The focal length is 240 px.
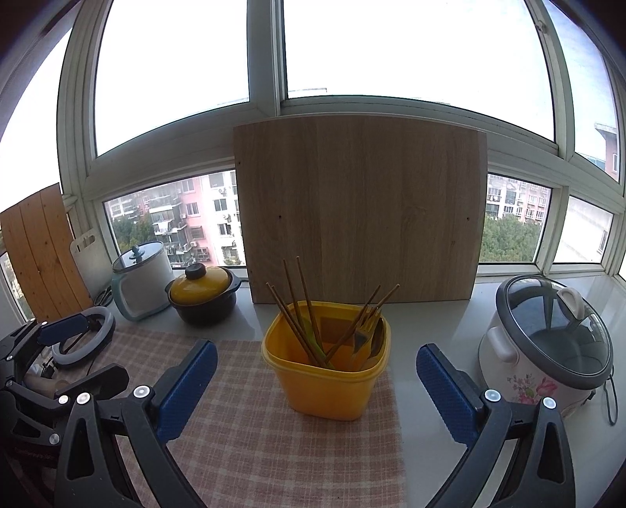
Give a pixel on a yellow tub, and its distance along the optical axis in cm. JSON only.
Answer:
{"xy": [329, 379], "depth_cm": 22.6}

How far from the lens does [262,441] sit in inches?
10.82

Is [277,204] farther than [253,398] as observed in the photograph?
Yes

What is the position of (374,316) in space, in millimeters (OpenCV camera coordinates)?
(75, 57, 296)

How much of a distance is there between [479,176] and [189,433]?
736 mm

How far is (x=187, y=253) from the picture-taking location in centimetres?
67.6

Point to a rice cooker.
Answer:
(548, 344)

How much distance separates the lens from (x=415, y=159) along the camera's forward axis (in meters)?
0.41

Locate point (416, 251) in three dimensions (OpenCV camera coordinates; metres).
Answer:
(0.221, -0.043, 0.490)

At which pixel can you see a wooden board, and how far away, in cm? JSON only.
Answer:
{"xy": [360, 211], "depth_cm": 46.7}

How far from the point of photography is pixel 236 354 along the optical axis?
0.43 meters

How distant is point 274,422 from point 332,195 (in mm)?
417

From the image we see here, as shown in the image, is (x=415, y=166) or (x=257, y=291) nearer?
(x=415, y=166)

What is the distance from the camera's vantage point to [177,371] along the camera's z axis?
7.3 cm

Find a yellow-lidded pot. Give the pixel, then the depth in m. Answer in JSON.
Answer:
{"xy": [204, 293], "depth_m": 0.464}

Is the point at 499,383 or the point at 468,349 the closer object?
the point at 499,383

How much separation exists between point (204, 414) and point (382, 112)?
684 millimetres

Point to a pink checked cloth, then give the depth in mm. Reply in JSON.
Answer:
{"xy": [254, 438], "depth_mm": 278}

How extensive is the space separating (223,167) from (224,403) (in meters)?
0.51

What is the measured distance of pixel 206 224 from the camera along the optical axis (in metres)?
0.63

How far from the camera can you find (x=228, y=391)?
13.83 inches

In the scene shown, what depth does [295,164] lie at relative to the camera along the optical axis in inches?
17.27

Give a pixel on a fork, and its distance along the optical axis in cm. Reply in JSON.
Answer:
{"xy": [364, 332], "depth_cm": 30.2}
